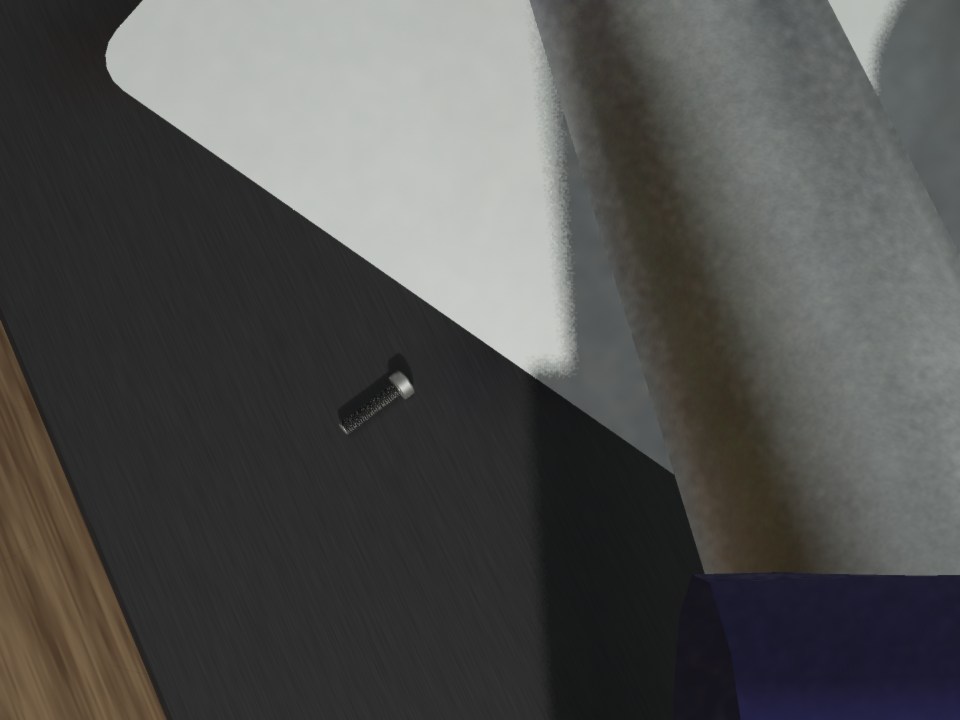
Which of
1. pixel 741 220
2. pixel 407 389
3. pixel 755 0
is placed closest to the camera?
pixel 741 220

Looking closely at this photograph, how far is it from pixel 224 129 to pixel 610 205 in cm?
31.8

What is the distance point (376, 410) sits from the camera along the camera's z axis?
56.4cm

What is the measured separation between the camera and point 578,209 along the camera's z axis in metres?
0.591

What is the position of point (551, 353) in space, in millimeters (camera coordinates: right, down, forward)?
(25, -2, 575)

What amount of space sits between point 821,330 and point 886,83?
37.6 centimetres

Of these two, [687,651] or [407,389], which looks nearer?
[687,651]

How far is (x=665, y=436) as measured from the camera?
0.279 metres

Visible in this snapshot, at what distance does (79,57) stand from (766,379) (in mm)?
415

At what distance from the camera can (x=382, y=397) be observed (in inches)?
22.16

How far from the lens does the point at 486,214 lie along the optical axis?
590mm

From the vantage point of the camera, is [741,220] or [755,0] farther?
[755,0]

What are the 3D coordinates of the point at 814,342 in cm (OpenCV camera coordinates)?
(5.1, -0.3, 25.4)

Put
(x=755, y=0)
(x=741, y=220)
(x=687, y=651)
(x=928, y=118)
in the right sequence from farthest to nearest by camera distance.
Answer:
(x=928, y=118), (x=755, y=0), (x=741, y=220), (x=687, y=651)

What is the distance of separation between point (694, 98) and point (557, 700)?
290 mm

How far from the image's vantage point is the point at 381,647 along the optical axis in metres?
0.545

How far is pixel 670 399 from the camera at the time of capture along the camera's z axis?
0.904 feet

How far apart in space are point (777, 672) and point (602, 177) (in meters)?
0.132

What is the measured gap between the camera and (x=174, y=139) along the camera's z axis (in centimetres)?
59.8

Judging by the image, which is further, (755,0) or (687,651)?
(755,0)

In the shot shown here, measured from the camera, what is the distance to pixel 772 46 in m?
0.302

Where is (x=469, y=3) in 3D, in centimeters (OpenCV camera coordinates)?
(-0.4, -13.1, 61.4)

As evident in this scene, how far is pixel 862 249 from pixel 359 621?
31.7 centimetres
